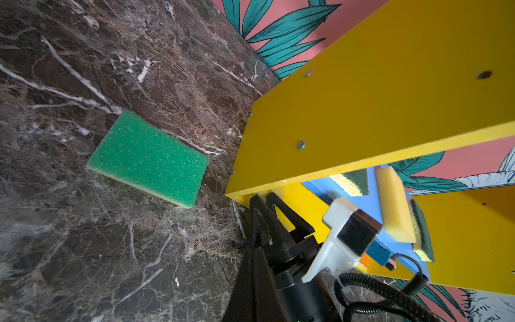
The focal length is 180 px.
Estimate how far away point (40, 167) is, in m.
0.163
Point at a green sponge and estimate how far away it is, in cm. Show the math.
Location: (147, 157)
Edge pixels: (138, 189), (162, 130)
Size in pixels = sqrt((162 - 138)^2 + (189 - 130)^2) = 64 px
Physical size: about 6.9 cm
Depth = focal length * physical size / size in pixels = 180 * 6.9 / 64 = 19.4 cm
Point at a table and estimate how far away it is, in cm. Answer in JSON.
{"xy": [70, 251], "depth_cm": 16.3}
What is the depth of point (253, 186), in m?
0.236
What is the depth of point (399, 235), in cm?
29.3
